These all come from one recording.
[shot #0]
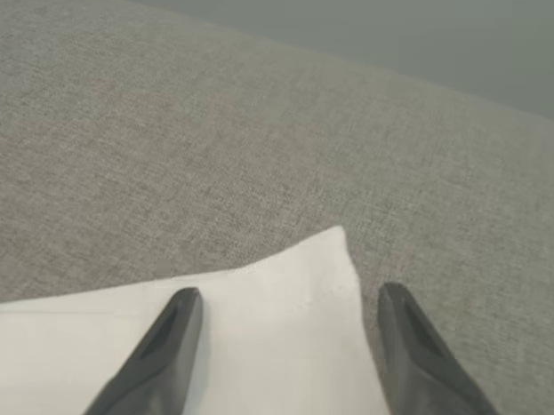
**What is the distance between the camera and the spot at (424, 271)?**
0.124 metres.

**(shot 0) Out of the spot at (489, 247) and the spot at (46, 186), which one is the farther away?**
The spot at (46, 186).

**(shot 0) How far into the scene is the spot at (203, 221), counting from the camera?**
0.141 metres.

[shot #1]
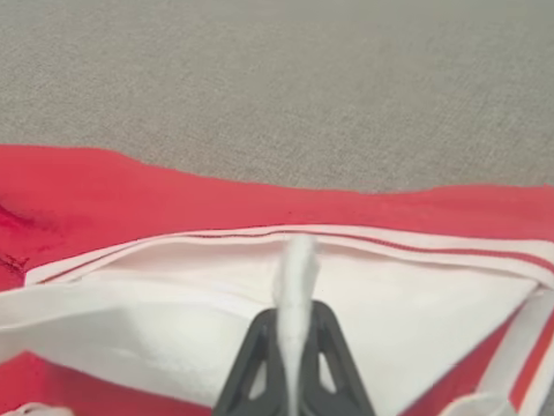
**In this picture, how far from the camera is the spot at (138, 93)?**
0.305 metres.

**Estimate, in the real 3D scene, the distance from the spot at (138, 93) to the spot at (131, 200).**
0.104 metres.

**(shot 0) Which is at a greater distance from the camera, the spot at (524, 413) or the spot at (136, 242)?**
The spot at (136, 242).

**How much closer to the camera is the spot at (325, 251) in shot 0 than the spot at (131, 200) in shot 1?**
0.089 metres.

